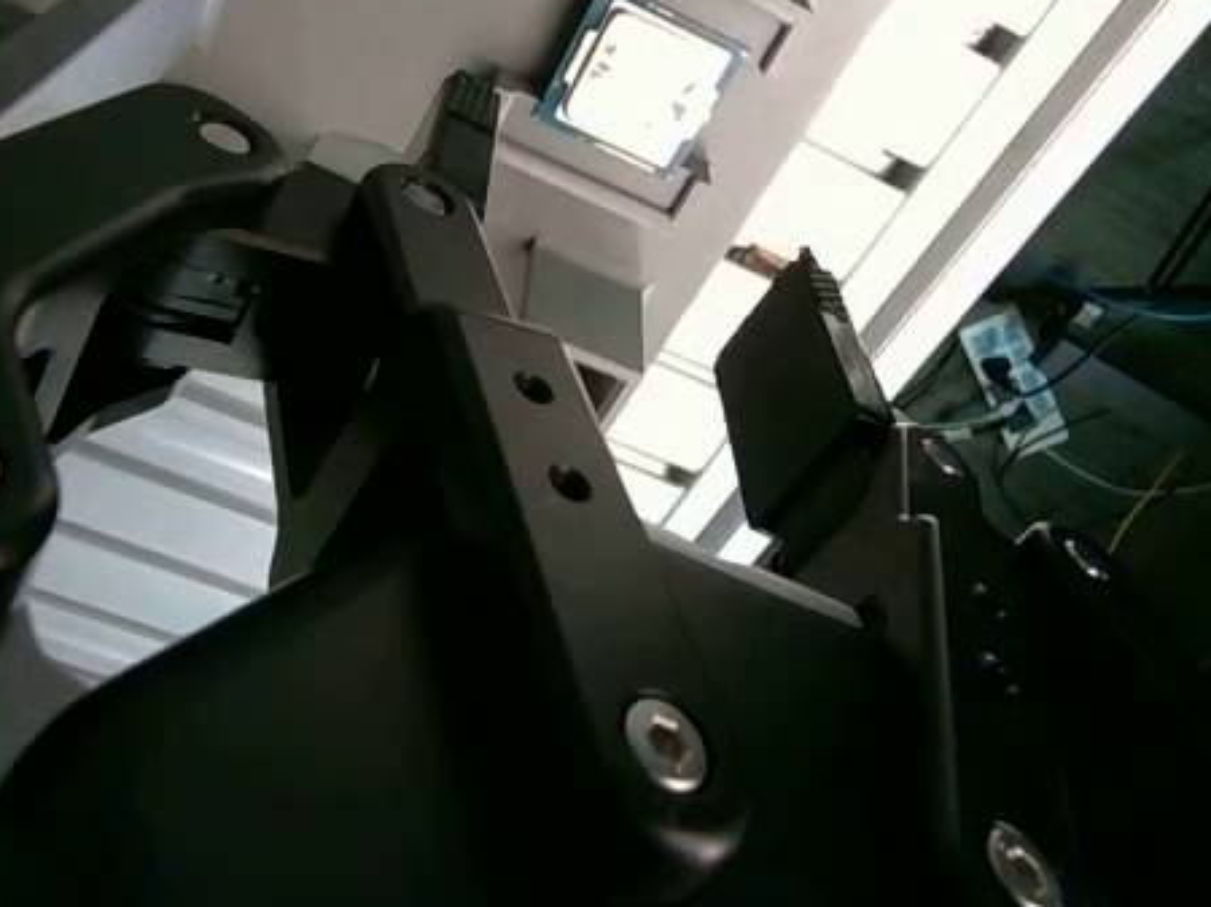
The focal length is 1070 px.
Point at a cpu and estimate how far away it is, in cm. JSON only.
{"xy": [639, 79], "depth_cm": 24.5}
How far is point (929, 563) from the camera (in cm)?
10.0
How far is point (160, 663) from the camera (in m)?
0.064
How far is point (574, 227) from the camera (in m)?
0.281
